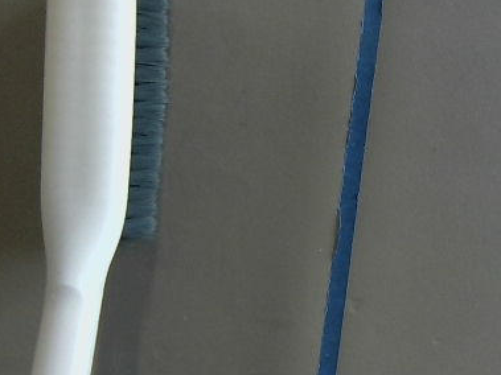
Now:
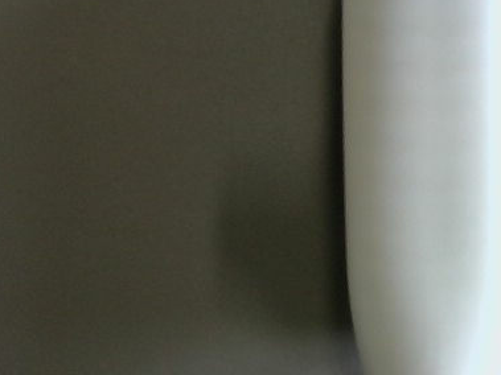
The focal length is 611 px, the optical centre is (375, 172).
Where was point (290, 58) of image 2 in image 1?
[31, 96]
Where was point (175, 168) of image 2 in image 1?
out of view
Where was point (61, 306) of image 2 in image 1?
out of view
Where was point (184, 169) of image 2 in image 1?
out of view
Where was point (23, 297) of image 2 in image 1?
out of view
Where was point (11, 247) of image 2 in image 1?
out of view
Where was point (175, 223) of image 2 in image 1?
out of view
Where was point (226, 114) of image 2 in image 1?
out of view
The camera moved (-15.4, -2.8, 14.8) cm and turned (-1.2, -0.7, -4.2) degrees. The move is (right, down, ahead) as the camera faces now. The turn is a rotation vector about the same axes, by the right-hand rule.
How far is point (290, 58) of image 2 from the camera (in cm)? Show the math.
In image 1: (31, 96)
Lens distortion: small
Corrected for the turn = (31, 96) rotated by (1.2, 0.7, 4.2) degrees = (47, 59)
Disparity in x = 47 - 290 = -243 px
Pixels from centre = 47 - 375 = -328 px
Depth = (focal length × move right - pixels from centre × move ahead) / disparity = (611 × (-15.4) - (-328) × 14.8) / (-243) = (-9409.4 - (-4854.4)) / (-243) = -4555 / (-243) = 18.7 cm
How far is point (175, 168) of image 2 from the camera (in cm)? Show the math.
In image 1: out of view, so can't triangulate
Depth ≈ 19.3 cm
